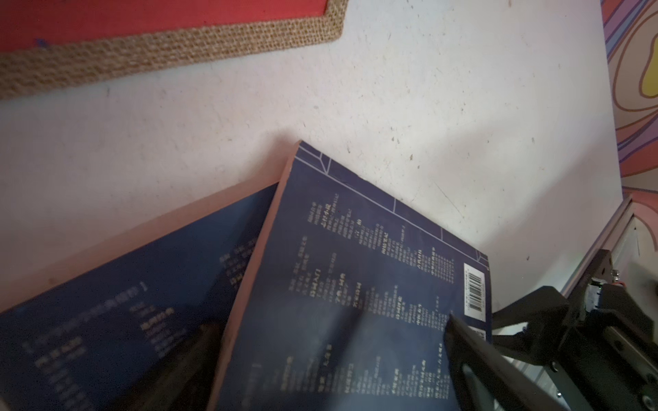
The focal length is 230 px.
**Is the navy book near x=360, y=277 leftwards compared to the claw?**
No.

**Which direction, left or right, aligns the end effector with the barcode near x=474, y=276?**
Right.

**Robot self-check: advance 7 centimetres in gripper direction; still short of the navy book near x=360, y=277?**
No.

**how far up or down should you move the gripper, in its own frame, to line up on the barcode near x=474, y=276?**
4.4 centimetres down.

